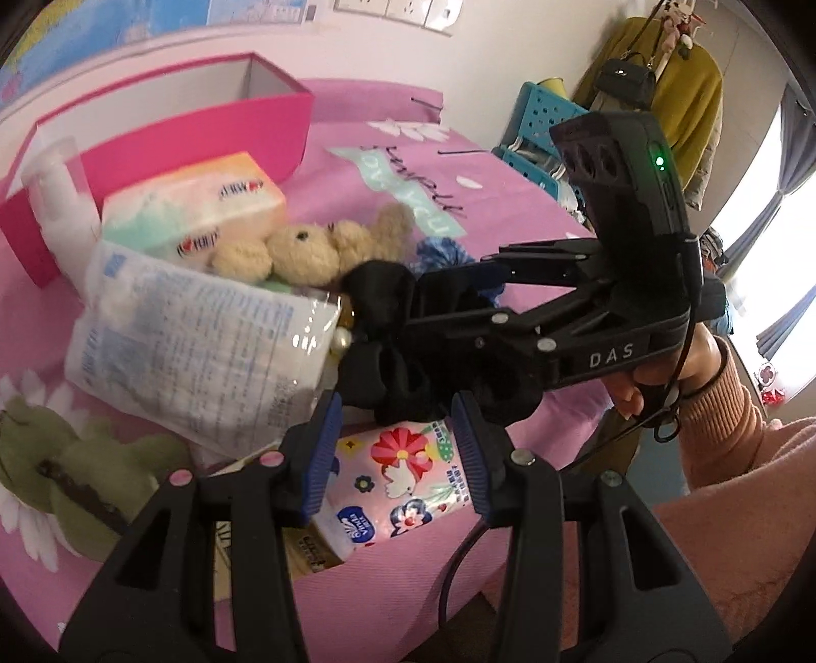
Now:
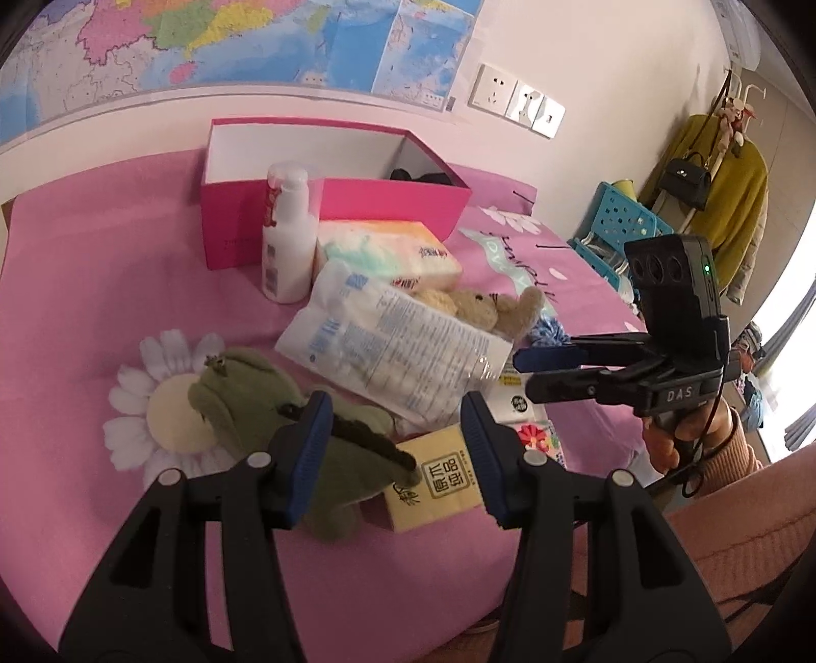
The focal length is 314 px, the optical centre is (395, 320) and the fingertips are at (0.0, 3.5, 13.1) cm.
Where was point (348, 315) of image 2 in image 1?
[103, 317]
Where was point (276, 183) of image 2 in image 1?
[30, 181]
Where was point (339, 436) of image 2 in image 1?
[79, 503]
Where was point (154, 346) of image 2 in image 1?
out of view
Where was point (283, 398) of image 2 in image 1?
[39, 454]
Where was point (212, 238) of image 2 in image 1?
[25, 256]
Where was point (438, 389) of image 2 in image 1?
[221, 403]
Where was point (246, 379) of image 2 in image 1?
[10, 436]
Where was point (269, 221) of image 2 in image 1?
[38, 224]
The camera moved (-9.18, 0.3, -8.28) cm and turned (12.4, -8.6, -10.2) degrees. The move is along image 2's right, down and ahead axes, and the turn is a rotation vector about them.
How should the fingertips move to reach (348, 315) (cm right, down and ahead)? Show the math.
Same point in image 1: (103, 317)
Lens distortion: too large to triangulate
Estimated depth ≈ 20.2 cm
Right of the camera = (x − centre x) × depth / focal length = (348 − 395) × 20.2 / 314 = -3.0 cm
Down from the camera = (y − centre y) × depth / focal length = (315 − 320) × 20.2 / 314 = -0.3 cm
Offset = (right, down, depth) − fingertips = (-3.0, -0.3, 20.2) − (0.0, 3.5, 13.1) = (-3.0, -3.8, 7.1) cm
Would closing now pinch that exact spot? no
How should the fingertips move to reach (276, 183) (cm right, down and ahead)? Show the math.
Same point in image 1: (30, 181)
Lens distortion: too large to triangulate
Estimated depth ≈ 18.6 cm
Right of the camera ≈ -8.0 cm
Down from the camera ≈ -9.2 cm
Offset = (right, down, depth) − fingertips = (-8.0, -9.2, 18.6) − (0.0, 3.5, 13.1) = (-8.0, -12.7, 5.5) cm
Would closing now pinch that exact spot? no
